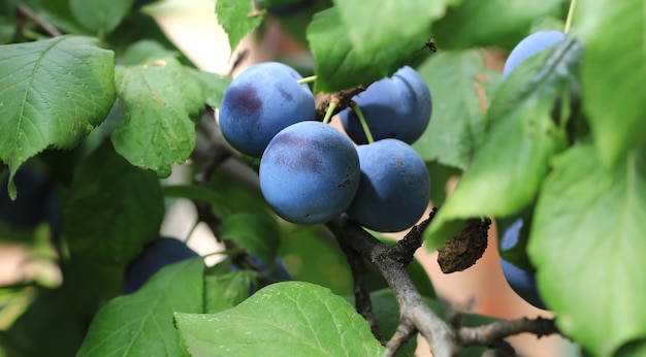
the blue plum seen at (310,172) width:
3.5 centimeters
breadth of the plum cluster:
7.7 centimeters
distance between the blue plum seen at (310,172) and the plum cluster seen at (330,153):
1.0 centimeters
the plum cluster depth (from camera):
37.9 centimeters
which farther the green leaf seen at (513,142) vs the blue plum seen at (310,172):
the blue plum
